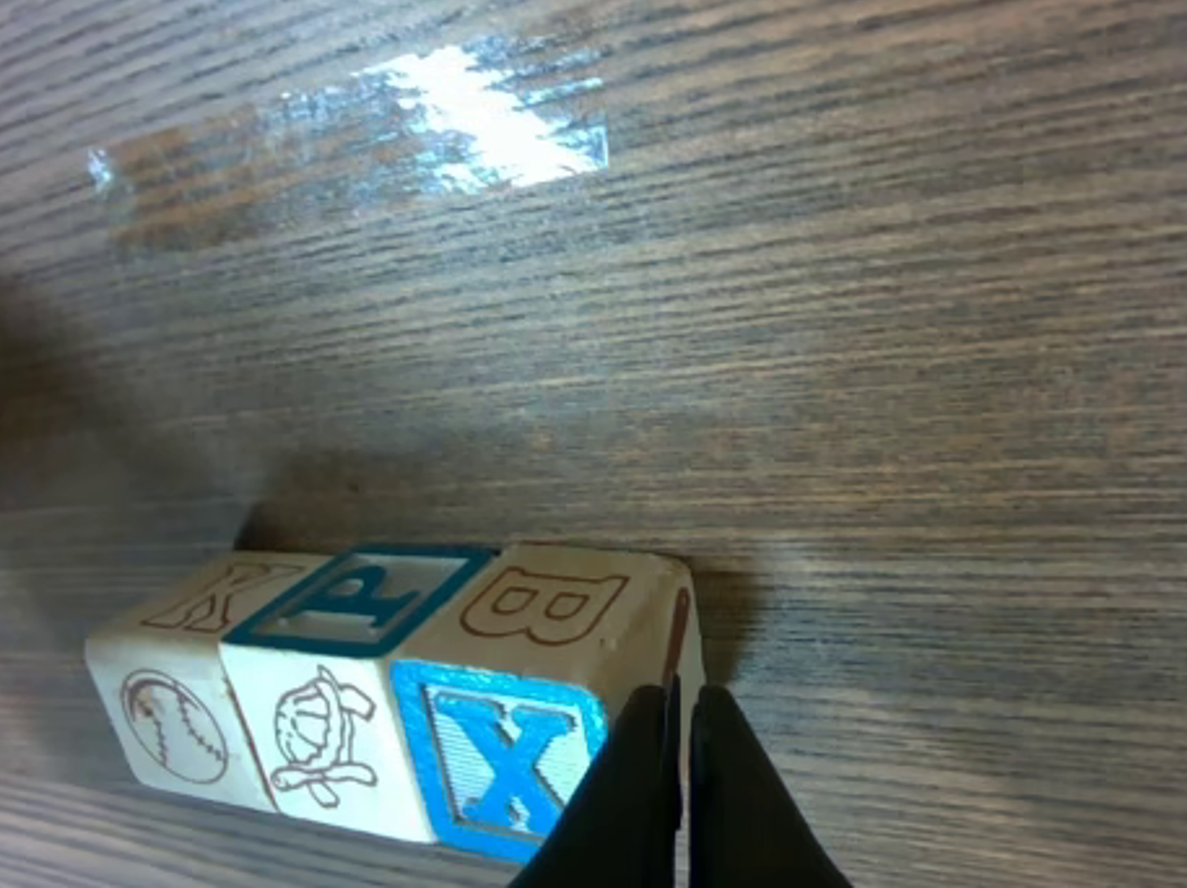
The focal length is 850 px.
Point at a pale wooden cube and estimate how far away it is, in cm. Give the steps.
Pixel: (151, 653)
Edges: (165, 787), (215, 562)
Size in pixels = sqrt((215 - 165)^2 + (787 - 562)^2) = 230 px
Actual size: about 3.5 cm
Distance from the camera = focal length * actual size / size in pixels = 850 * 3.5 / 230 = 12.9 cm
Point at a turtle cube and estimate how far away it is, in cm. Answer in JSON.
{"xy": [307, 653], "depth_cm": 10.8}
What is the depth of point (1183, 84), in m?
0.08
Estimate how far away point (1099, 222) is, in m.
0.09
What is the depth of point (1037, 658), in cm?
10.5
